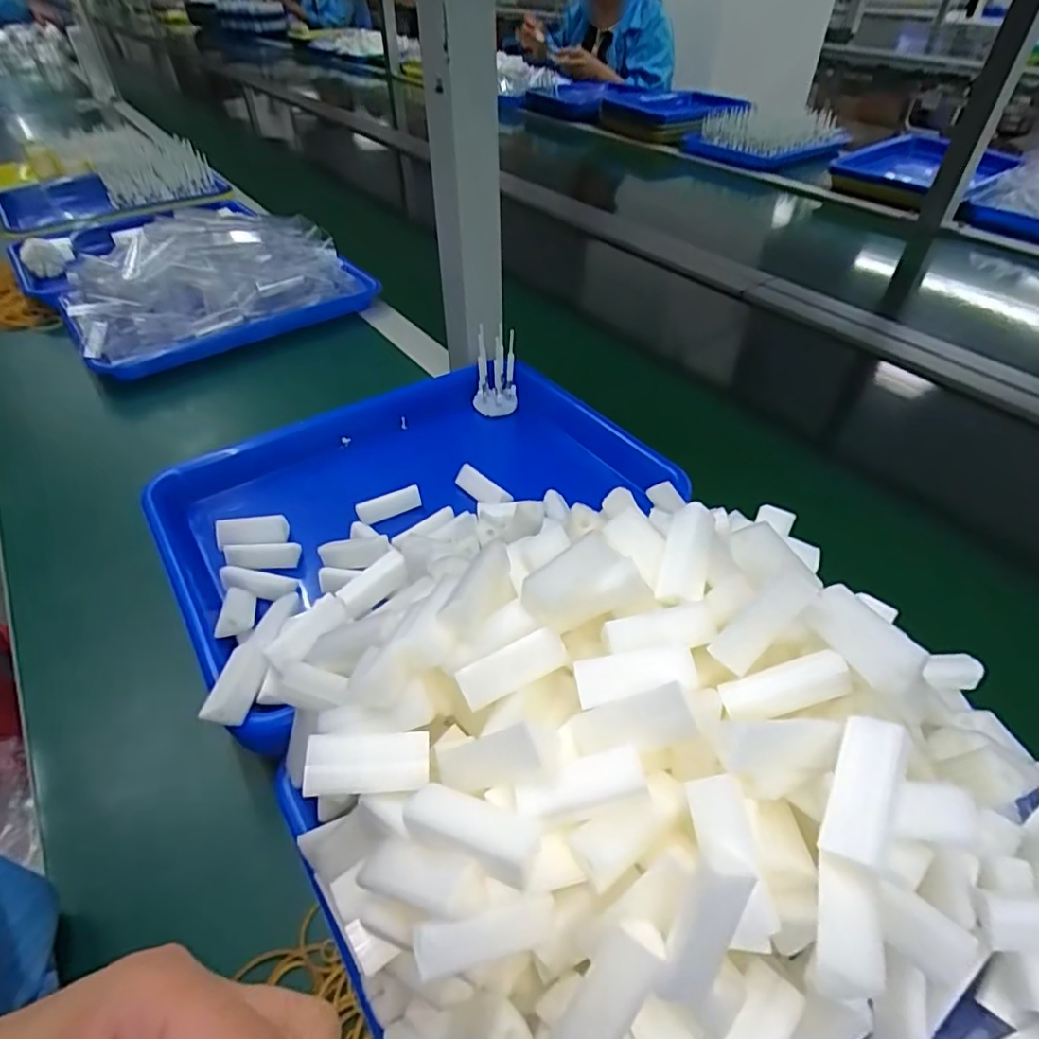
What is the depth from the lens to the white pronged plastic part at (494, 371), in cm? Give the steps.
Edge pixels: (500, 324), (500, 418)
Physical span parallel to the image plane ≈ 8.2 cm
Apparent span = 418 - 324 = 94 px
Focal length ≈ 590 px
Distance = focal length · physical span / apparent span = 590 · 8.2 / 94 = 51.5 cm
